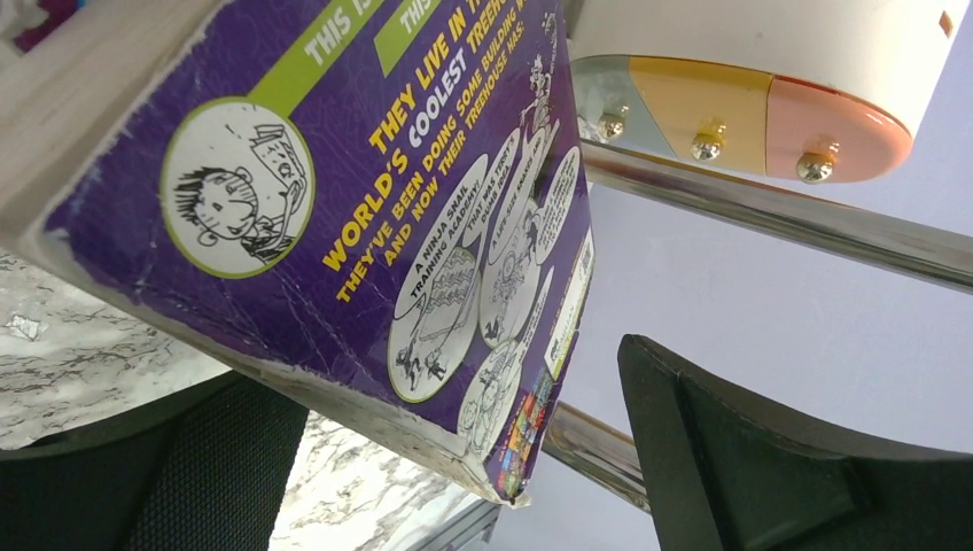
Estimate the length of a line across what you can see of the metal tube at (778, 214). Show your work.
Real size ≈ 2.4 cm
Edges: (772, 235), (785, 191)
Size in pixels = √((785 - 772)² + (235 - 191)²) = 46 px
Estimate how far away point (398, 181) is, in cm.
9.8
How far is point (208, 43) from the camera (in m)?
0.063
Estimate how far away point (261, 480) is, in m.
0.110
